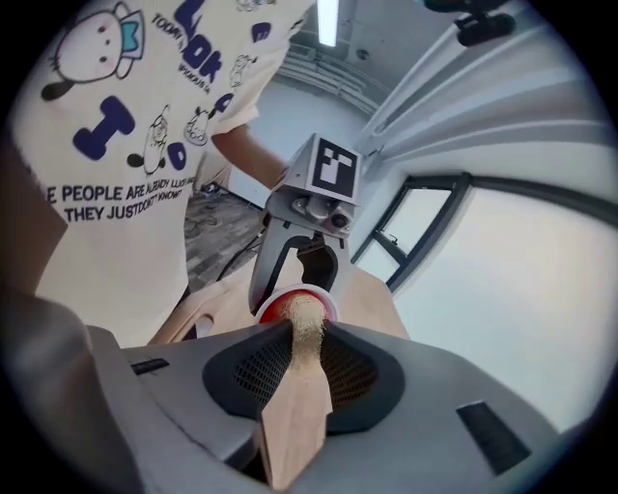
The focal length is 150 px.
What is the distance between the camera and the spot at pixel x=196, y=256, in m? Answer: The spot at pixel x=196, y=256 sits about 1.087 m away.
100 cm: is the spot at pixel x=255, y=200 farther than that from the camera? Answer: Yes.
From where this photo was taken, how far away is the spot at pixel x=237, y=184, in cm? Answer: About 240.7 cm.
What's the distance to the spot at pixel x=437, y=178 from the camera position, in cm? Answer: I'd say 104.1 cm.
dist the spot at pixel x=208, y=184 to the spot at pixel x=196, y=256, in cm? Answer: Best guess: 158.7 cm.
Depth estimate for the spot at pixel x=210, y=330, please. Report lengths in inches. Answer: About 8.5 in from the camera.
